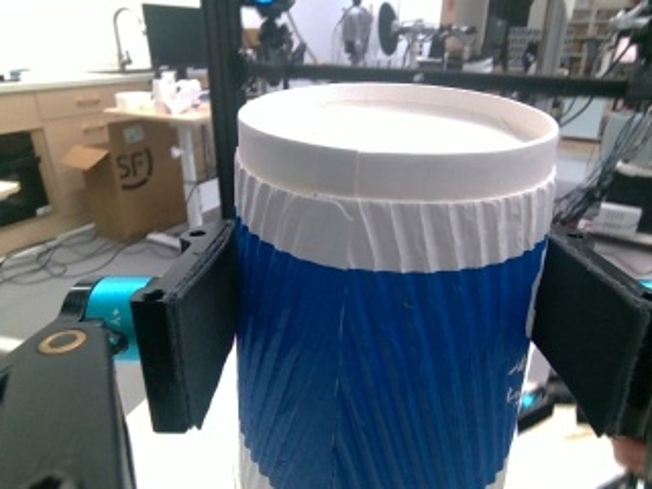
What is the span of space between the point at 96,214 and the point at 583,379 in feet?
9.268

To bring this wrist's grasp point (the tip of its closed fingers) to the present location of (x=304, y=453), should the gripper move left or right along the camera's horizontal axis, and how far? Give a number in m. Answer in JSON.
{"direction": "left", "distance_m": 0.017}

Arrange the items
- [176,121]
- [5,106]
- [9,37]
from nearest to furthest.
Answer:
[176,121] → [5,106] → [9,37]

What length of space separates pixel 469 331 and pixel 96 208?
9.167 feet

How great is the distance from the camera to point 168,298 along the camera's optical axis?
7.2 cm

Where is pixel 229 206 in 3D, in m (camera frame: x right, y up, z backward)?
(-0.309, 0.121, -1.432)

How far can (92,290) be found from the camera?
8.5cm

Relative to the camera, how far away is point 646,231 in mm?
2428

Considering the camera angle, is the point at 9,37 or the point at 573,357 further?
the point at 9,37

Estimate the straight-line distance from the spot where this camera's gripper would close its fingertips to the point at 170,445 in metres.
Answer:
0.502

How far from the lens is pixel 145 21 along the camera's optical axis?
2.539m

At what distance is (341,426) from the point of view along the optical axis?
79mm

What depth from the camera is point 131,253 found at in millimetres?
2384

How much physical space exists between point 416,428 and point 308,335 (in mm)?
26

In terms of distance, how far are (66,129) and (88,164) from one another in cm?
42.0

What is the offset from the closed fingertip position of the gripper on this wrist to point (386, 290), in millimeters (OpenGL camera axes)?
(-4, 0, 42)

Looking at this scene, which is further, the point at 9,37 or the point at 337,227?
the point at 9,37

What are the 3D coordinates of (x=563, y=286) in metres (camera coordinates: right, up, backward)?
(0.047, -0.008, -0.085)

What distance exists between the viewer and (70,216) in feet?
8.595

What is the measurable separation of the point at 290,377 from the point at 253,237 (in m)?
0.027

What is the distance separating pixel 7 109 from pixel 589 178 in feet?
10.713

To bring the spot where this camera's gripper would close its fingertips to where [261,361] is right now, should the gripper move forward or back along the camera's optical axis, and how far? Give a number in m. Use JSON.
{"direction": "back", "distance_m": 0.026}

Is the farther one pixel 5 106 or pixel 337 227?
pixel 5 106

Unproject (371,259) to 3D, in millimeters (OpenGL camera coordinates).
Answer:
(7, -2, -70)

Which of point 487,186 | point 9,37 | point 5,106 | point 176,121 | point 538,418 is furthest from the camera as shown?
point 9,37

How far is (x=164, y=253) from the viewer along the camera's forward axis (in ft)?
7.816

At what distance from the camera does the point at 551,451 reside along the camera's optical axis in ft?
1.655
